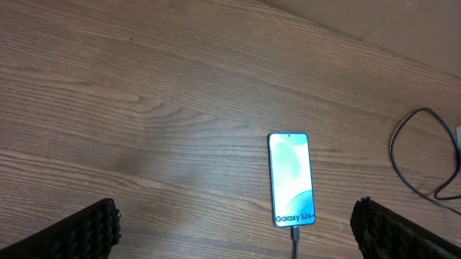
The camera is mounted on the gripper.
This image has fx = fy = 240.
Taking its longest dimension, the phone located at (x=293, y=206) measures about 15.7 centimeters.
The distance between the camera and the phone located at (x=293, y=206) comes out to 39.5 centimeters.
